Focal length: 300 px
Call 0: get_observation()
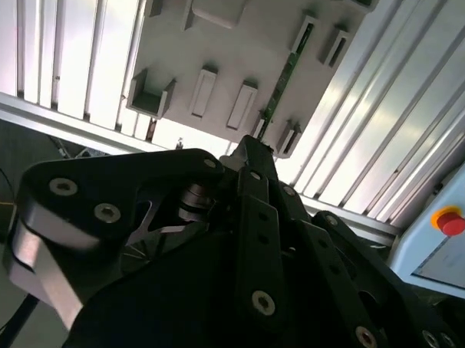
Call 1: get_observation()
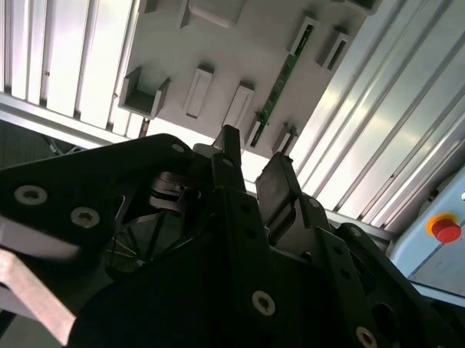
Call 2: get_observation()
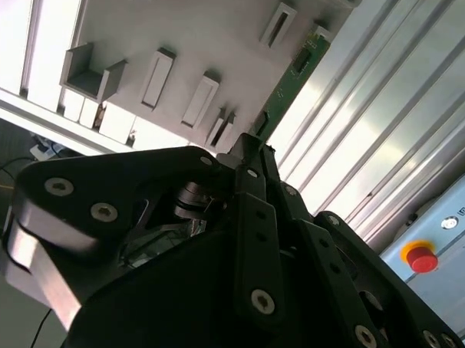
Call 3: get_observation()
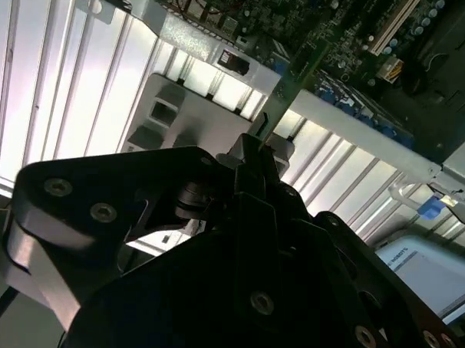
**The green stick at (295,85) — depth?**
Around 157 mm.

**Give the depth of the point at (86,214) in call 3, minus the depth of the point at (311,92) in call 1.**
-260 mm.

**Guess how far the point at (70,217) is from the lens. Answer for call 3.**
Around 67 mm.

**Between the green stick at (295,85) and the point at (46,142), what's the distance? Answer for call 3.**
Around 400 mm.

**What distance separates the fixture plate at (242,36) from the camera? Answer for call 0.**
Around 311 mm.

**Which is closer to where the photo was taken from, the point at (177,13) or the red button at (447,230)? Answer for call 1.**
The point at (177,13).

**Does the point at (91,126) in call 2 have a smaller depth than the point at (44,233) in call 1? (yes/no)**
No.

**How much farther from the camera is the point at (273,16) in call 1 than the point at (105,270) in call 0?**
222 mm.

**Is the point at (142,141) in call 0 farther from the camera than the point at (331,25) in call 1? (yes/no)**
Yes.

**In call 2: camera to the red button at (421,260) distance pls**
Around 331 mm.

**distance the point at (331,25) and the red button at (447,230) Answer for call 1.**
Around 278 mm.

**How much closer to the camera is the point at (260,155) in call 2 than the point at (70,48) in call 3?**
204 mm.

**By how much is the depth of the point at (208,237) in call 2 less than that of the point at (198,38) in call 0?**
230 mm.

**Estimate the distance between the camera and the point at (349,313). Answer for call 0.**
Around 70 mm.

